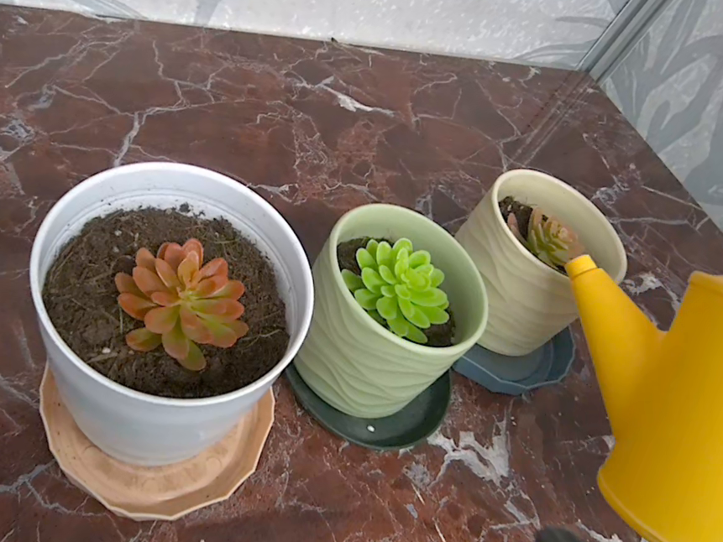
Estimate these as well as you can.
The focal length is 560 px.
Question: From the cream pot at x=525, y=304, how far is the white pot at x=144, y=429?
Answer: That's roughly 11.0 in.

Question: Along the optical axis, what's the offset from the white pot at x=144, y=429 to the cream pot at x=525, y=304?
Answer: About 7.6 in.

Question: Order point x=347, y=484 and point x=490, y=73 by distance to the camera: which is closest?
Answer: Point x=347, y=484 is nearer the lens.

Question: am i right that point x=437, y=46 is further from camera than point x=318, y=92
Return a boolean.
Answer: True

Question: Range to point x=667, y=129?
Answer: Depth: 34.0 in.

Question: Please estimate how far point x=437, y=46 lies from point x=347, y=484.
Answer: Looks like 23.3 in.

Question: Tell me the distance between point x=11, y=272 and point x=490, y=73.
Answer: About 24.5 in.

